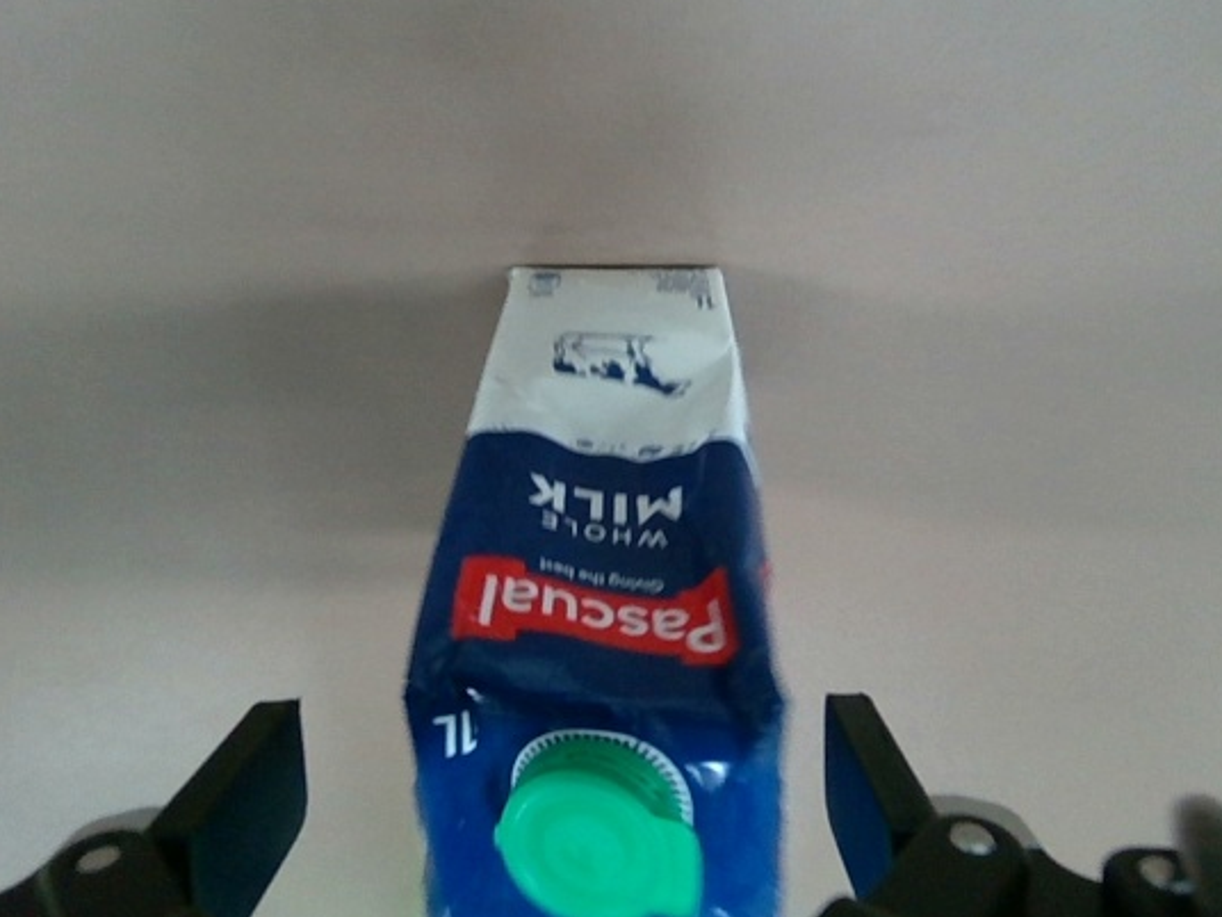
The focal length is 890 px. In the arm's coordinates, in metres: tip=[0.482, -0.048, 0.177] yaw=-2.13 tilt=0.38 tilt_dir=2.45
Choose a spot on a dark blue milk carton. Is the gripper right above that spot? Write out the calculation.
Dark blue milk carton: pixel (596, 705)
Where the gripper would land: (565, 710)
Error right in the image: about 0.006 m
Error up in the image: about 0.004 m
Image right, in the arm's axes = (cos(yaw), sin(yaw)) = (cos(-2.13), sin(-2.13)) = (-0.531, -0.848)
Image up, in the arm's axes = (-sin(yaw), cos(yaw)) = (0.848, -0.531)
Move = error right * image right + error up * image up = 0.006 * (-0.531, -0.848) + 0.004 * (0.848, -0.531) = (0.000, -0.007) m
Goal = tip + move = (0.482, -0.048) + (0.000, -0.007) = (0.482, -0.055) m
Length of the move = sqrt(0.000^2 + (-0.007)^2) = 0.007 m
Lined up (within 0.02 m)? 0.007 < 0.02, so yes
